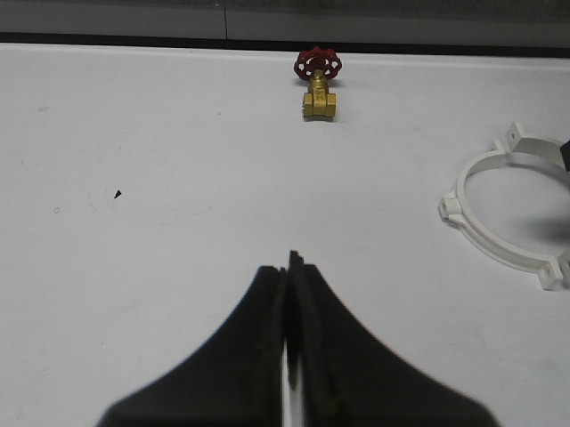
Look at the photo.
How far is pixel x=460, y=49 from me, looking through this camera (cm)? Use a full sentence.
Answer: The depth of pixel x=460, y=49 is 55.6 centimetres.
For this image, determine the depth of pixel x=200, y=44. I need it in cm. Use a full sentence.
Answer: In this image, the depth of pixel x=200, y=44 is roughly 53.7 centimetres.
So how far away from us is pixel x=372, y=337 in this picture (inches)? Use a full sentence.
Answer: From the viewpoint of this photo, pixel x=372, y=337 is 3.0 inches away.
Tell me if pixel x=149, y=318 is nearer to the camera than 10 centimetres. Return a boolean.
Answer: False
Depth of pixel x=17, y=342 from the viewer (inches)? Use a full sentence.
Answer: Pixel x=17, y=342 is at a depth of 12.3 inches.
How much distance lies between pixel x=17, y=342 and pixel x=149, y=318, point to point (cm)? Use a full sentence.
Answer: The real-world distance between pixel x=17, y=342 and pixel x=149, y=318 is approximately 9.0 centimetres.
